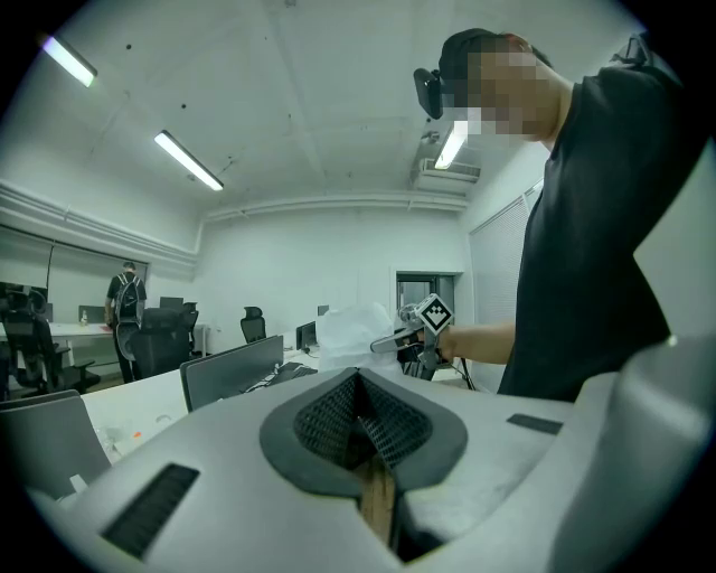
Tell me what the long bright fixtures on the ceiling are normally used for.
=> They are normally used to light up the room.
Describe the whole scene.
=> This is a wide fisheye view of a white-walled office with desks, monitors and dark office chairs. A person in a black T-shirt and cap stands close by on the right, reaching toward a device with a black-and-white square marker near a whitish, translucent plastic bag, while another person stands by the desks at the far left. The gripper's dark, textured fingers are at the bottom center.
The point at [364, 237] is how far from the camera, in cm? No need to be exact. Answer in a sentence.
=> The point at [364, 237] sits about 278 centimetres away.
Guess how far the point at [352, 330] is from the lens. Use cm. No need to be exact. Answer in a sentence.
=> It's 41 centimetres away.
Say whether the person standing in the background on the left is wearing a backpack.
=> Yes, that person has a backpack on.
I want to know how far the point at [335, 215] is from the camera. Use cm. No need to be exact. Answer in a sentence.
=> I'd estimate 285 centimetres.
